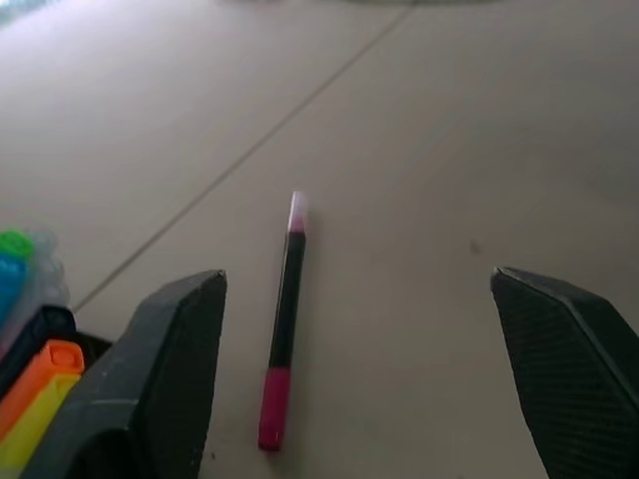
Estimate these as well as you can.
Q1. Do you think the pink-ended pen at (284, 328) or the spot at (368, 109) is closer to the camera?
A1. pink-ended pen at (284, 328)

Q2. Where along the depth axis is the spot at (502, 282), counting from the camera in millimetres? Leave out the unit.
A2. 99

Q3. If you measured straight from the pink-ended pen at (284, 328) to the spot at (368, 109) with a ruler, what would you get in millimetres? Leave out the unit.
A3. 176

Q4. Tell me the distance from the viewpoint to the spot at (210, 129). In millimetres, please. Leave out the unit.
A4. 330

